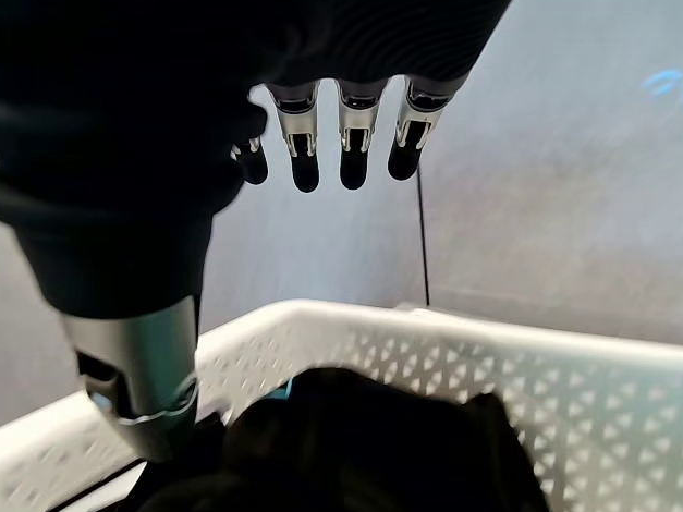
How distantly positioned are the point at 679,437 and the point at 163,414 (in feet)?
0.686

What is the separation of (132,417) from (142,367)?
0.014 metres

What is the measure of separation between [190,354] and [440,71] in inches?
2.79

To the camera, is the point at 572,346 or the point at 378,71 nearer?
the point at 378,71

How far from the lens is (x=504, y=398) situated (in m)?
0.193

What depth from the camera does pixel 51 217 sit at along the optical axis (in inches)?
1.59

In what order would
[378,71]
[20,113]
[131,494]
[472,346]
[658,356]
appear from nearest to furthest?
[20,113] → [378,71] → [131,494] → [658,356] → [472,346]

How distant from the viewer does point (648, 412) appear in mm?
158

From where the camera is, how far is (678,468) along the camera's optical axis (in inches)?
5.86

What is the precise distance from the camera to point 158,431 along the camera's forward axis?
0.227 ft

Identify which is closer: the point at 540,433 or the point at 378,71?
the point at 378,71

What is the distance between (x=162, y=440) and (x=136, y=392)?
0.056 feet

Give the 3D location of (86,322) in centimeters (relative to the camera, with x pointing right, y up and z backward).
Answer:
(-4.0, -1.1, -5.3)

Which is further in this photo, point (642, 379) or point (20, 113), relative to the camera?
point (642, 379)

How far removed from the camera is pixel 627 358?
0.167 metres

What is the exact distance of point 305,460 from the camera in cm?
15.4

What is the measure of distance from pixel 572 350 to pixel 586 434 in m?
0.040

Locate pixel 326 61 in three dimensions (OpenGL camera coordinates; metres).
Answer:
(-0.002, 0.030, -0.054)

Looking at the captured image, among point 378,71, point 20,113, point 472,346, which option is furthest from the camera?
point 472,346

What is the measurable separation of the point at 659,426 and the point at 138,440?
20.9cm

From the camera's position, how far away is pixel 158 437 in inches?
2.76

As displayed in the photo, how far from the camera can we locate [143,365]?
0.060 metres

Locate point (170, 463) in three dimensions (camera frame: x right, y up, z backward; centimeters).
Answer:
(-4.2, -5.1, -8.0)
